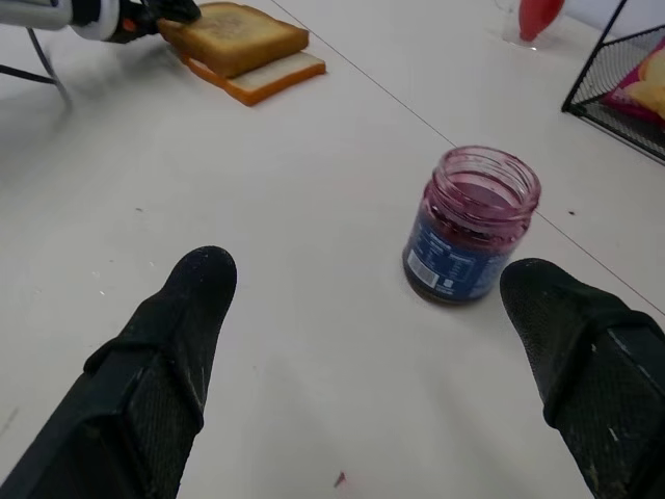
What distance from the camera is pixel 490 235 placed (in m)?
0.20

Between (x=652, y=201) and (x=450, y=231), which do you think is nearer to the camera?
(x=450, y=231)

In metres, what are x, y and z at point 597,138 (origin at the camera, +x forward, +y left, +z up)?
(0.381, -0.255, 0.103)

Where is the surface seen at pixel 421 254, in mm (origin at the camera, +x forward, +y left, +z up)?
(225, -52, -3)

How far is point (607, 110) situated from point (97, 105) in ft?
1.59

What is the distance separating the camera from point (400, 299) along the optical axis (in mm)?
242

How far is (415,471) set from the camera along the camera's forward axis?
0.596 ft

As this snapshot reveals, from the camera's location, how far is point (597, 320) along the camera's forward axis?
0.07 meters

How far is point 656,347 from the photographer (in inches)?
2.48

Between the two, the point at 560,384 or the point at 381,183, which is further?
the point at 381,183

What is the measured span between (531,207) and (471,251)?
3.4cm

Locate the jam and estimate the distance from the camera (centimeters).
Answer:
(470, 224), 19.4 centimeters

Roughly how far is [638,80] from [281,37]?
0.34 m

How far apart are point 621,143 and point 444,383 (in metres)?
0.32

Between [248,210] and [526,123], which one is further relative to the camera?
[526,123]

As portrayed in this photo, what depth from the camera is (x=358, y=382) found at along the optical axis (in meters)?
0.21

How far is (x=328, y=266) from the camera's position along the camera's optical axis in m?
0.25

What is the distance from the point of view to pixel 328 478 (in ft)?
0.58
